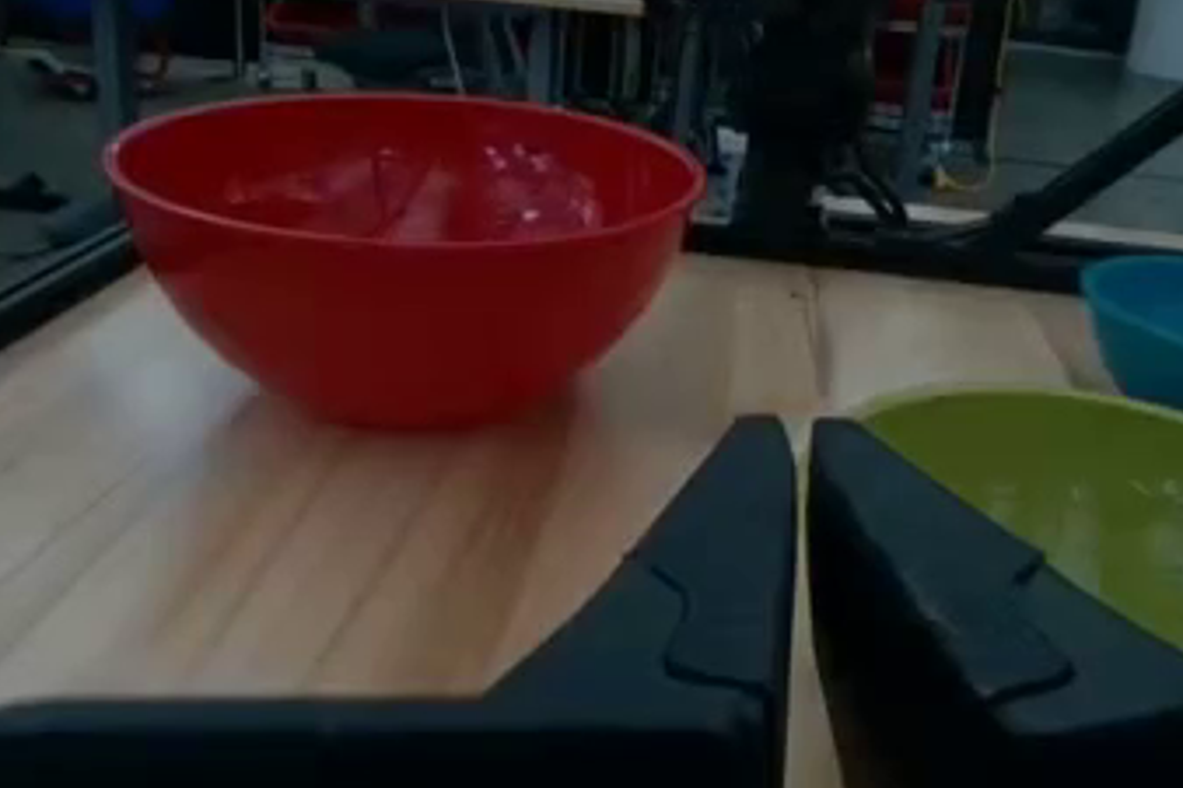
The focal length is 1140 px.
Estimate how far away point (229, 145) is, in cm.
54.3
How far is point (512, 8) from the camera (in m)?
2.693
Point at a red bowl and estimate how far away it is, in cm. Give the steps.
Pixel: (407, 246)
Endpoints: (145, 260), (670, 260)
Size in the image = 670 - 145 = 525 px
Physical size: about 20.3 cm
Depth = focal length * physical size / size in the image = 1140 * 20.3 / 525 = 44.1 cm
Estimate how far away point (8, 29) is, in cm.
396.1
